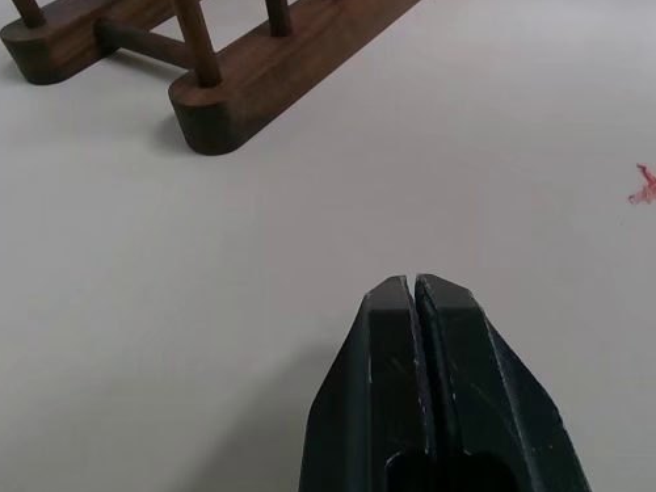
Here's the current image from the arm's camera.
Quick sanity check: the spot at pixel x=196, y=131 more than 200 mm out from the camera? Return a boolean. false
Is the spot at pixel x=87, y=15 more than 100 mm from where the picture was taken? Return a boolean. true
Say the depth of the spot at pixel x=365, y=28. 206 mm
Of the two, the spot at pixel x=522, y=175 and the spot at pixel x=462, y=295, which is closest to the camera? the spot at pixel x=462, y=295
I'd like to know the distance between the spot at pixel x=365, y=28 and the spot at pixel x=462, y=295. 156 mm
Distance, the spot at pixel x=522, y=175 to the spot at pixel x=158, y=131? 122 mm
